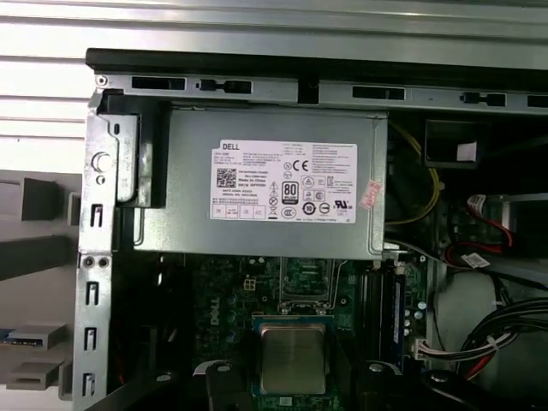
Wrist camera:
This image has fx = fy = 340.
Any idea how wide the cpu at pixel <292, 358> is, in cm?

Looks like 2.8 centimeters.

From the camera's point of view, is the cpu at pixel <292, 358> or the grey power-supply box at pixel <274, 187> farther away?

The grey power-supply box is further.

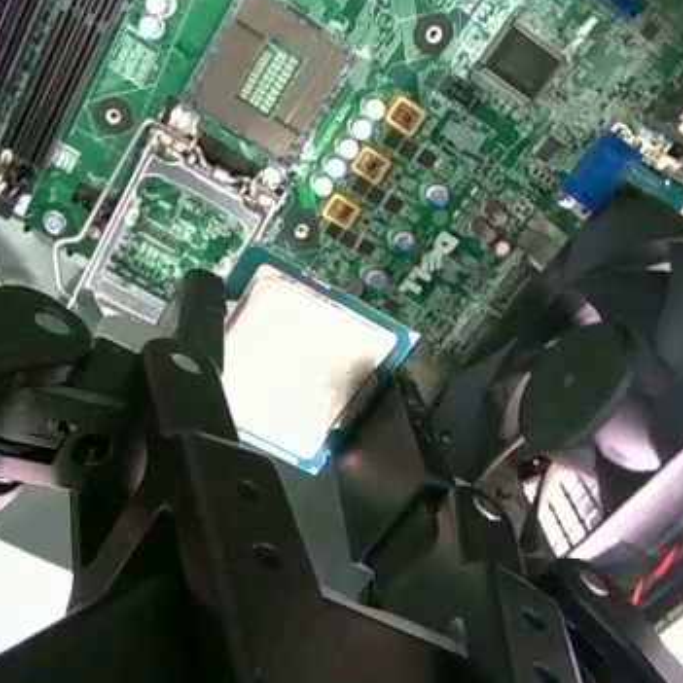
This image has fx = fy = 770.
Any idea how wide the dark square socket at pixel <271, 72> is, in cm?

Looks like 4.0 centimeters.

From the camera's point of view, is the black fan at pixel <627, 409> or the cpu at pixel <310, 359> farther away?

The black fan is further.

